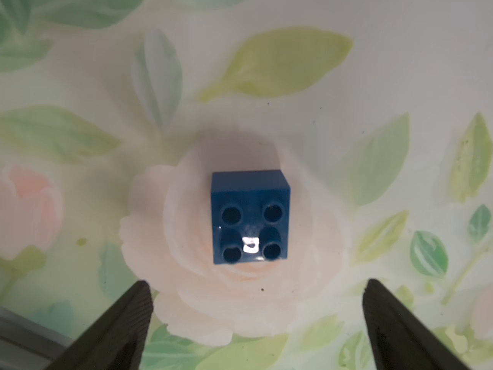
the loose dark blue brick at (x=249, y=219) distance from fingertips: 1.1 in
